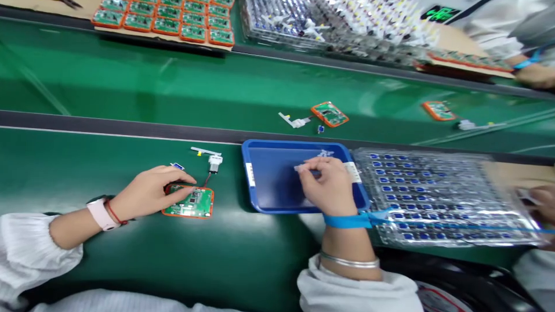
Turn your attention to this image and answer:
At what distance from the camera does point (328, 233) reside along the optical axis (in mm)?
318

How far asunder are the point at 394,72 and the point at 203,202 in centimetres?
82.0

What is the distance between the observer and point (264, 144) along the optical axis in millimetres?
367

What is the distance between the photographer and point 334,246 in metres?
0.309

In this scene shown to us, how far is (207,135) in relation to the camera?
1.022 ft

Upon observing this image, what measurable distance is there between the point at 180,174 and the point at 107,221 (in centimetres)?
12.0

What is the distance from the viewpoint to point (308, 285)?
281mm

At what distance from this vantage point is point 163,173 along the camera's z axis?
20.4cm

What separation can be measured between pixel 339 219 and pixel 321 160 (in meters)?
0.126

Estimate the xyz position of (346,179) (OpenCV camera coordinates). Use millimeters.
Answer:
(86, 45, 327)

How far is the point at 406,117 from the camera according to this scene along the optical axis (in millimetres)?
1847

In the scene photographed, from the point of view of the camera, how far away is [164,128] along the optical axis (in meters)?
0.263

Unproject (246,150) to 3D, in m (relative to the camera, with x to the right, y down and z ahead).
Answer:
(-0.050, -0.015, 0.330)

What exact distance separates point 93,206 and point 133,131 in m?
0.170

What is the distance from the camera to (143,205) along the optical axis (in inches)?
6.94

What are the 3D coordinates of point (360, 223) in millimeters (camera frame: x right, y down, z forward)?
(98, 119, 309)
